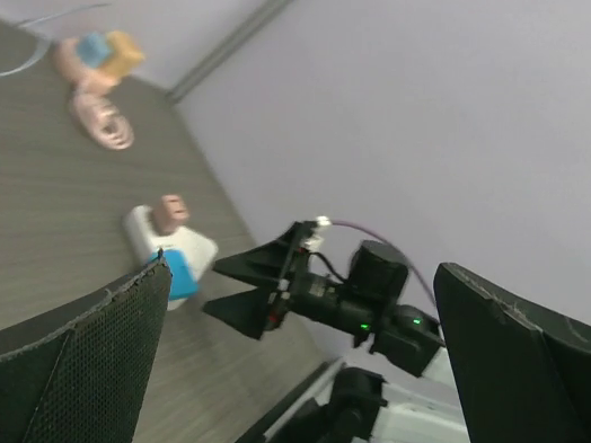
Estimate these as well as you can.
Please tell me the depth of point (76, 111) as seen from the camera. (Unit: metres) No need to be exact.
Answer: 0.68
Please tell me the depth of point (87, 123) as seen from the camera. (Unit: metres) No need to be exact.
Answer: 0.68
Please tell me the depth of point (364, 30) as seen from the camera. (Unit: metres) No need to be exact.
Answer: 0.90
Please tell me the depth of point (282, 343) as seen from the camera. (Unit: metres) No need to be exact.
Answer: 0.77
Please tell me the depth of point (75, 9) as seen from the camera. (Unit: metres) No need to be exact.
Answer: 0.75
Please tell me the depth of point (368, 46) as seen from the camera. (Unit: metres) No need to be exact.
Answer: 0.89
